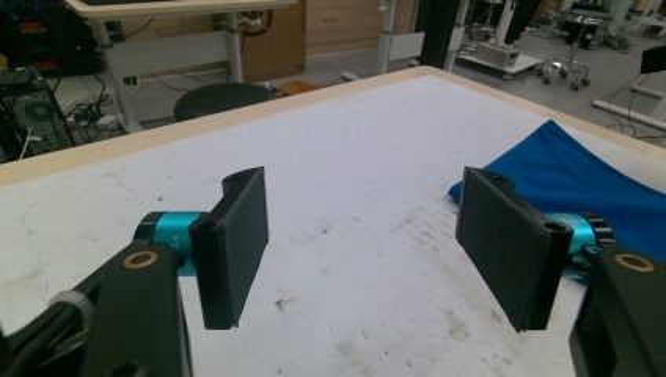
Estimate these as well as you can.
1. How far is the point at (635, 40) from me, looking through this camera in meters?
3.445 m
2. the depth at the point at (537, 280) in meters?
0.074 m
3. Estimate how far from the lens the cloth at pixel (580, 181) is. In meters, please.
0.354 m
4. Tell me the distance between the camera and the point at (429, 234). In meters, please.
0.291 m
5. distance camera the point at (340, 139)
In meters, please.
0.413 m
